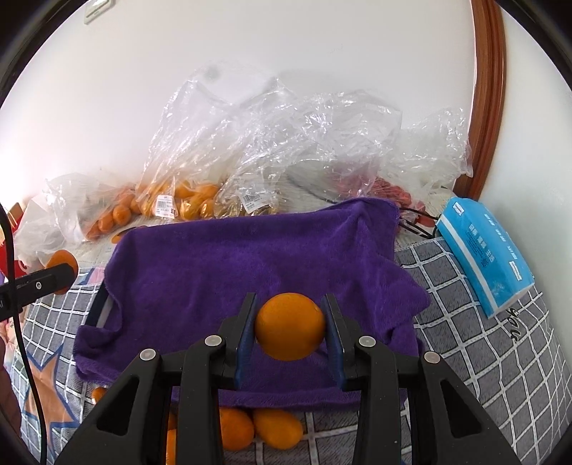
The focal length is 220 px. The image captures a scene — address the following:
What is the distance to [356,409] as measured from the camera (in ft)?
0.44

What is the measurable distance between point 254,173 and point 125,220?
0.28m

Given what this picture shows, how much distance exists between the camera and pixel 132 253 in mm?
253

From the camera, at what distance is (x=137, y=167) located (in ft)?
1.18

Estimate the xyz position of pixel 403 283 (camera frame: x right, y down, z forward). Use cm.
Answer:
(10.2, 3.5, 17.9)

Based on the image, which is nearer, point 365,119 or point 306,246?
point 365,119

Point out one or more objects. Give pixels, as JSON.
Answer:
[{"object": "checkered cloth", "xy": [483, 358]}]

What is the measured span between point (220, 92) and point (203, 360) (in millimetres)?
388

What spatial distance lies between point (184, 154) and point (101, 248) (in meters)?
0.23

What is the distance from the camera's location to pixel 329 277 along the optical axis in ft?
0.77

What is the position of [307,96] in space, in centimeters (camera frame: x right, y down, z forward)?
(2.9, -24.9, 31.2)

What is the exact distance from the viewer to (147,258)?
0.848ft

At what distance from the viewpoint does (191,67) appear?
0.26 meters

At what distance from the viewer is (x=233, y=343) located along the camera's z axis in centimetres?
7.6

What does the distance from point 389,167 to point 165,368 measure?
1.231 ft

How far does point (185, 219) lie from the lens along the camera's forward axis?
314mm

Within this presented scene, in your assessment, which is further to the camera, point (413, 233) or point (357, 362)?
point (413, 233)

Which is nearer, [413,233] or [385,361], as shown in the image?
[385,361]
